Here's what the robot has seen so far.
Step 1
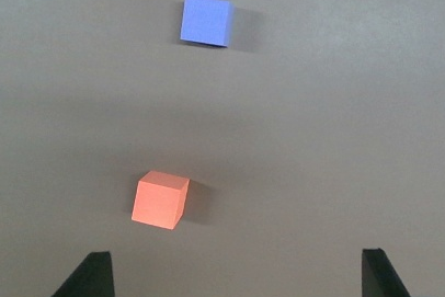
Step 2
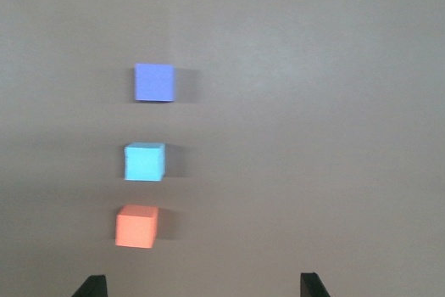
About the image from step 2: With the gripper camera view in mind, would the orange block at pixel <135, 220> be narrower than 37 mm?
no
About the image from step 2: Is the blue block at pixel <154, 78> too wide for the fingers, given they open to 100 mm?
no
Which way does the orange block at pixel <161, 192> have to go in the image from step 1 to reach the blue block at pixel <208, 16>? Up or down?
up
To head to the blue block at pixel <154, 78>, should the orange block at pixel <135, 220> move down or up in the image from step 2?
up
